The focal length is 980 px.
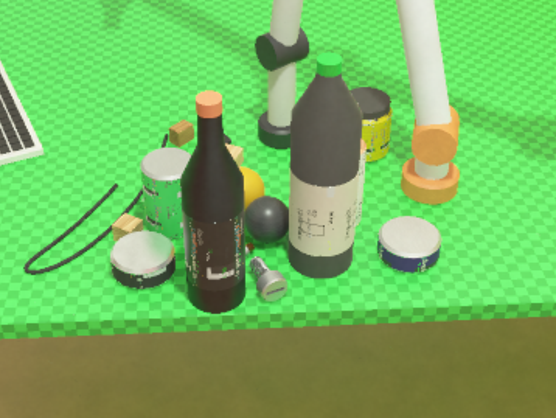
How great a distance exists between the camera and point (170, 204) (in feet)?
4.33

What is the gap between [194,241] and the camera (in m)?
1.19

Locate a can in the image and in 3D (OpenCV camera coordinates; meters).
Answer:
[143,260], at (-0.175, 0.067, 1.279)

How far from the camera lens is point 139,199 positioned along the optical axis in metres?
1.43

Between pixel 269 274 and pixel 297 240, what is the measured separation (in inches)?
2.42

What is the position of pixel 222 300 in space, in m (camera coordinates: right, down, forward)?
(-0.070, 0.115, 1.241)

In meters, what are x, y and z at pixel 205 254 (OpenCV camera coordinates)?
(-0.088, 0.054, 1.191)

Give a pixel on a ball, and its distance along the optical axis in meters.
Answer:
[267, 219], 1.316 meters

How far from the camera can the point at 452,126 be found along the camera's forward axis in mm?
1370

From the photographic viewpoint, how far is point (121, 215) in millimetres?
1395

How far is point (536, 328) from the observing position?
2.07 metres

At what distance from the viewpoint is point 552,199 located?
4.727 ft

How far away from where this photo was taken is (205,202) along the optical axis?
1140 millimetres
